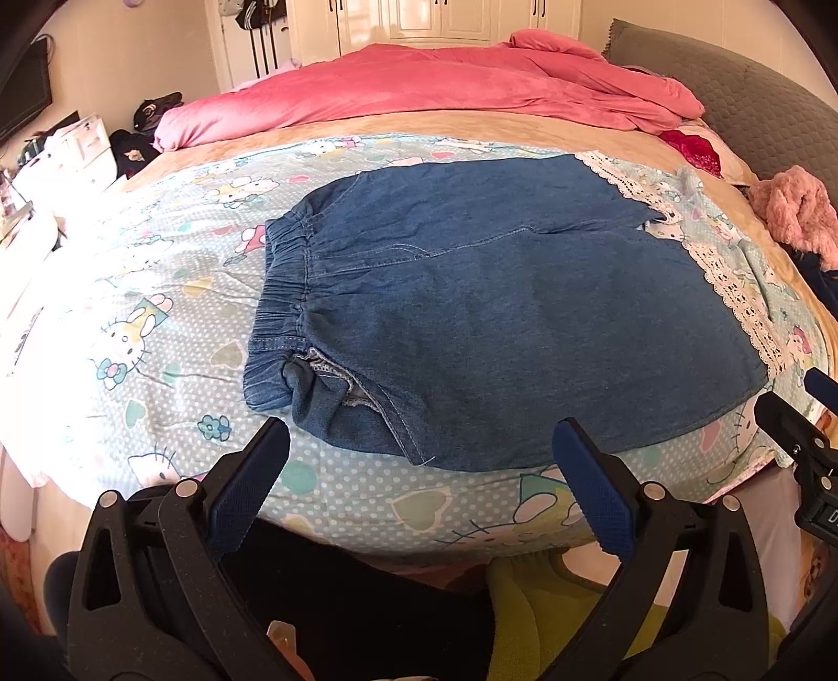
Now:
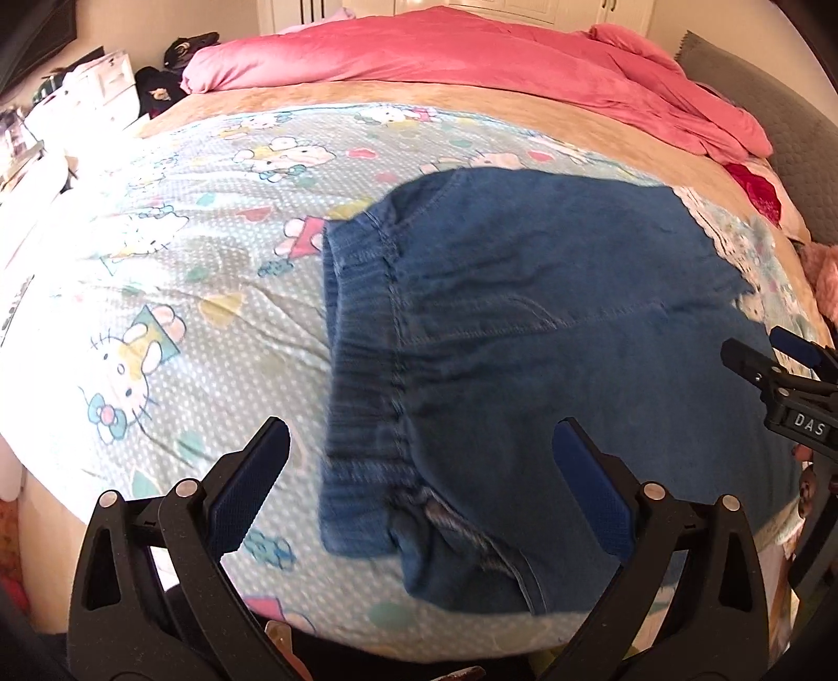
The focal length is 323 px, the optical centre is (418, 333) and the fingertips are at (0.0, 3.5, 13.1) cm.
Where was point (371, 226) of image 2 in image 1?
[294, 218]
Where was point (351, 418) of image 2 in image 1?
[269, 317]
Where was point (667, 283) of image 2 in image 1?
[541, 216]
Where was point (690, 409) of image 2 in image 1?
[567, 298]
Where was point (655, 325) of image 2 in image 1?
[524, 245]
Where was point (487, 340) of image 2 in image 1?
[369, 270]
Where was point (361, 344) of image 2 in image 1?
[280, 280]
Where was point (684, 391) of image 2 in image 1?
[559, 287]
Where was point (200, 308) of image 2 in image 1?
[183, 290]
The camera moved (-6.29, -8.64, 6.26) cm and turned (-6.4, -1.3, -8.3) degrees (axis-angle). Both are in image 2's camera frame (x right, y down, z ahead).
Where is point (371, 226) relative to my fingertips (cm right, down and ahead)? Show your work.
Match in image 1: (294, 218)
Lens distortion: too large to triangulate
Depth by eye ≈ 21.1 cm
Right of the camera ≈ -3.2 cm
Down from the camera ≈ -7.3 cm
From the fingertips = (right, down, depth) - fingertips = (-3.2, -7.3, 21.1) - (0.0, 3.5, 13.1) = (-3.2, -10.8, 8.0) cm
Between the fingers? no
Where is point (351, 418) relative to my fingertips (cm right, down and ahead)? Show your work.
Match in image 1: (269, 317)
Lens distortion: small
Corrected for the turn = (269, 317) rotated by (6.4, 1.3, 8.3) degrees = (282, 260)
Parallax in y = 260 - 418 = -158 px
Pixels from centre = 260 - 333 = -73 px
Depth = (focal length · move down - pixels from centre · move ahead) / parallax = (323 · (-8.64) - (-73) · 6.26) / (-158) = (-2790.72 - (-456.98)) / (-158) = -2333.74 / (-158) = 14.8 cm
Right of the camera ≈ -3.2 cm
Down from the camera ≈ 4.0 cm
From the fingertips = (right, down, depth) - fingertips = (-3.2, 4.0, 14.8) - (0.0, 3.5, 13.1) = (-3.2, 0.5, 1.7) cm
Between the fingers? maybe
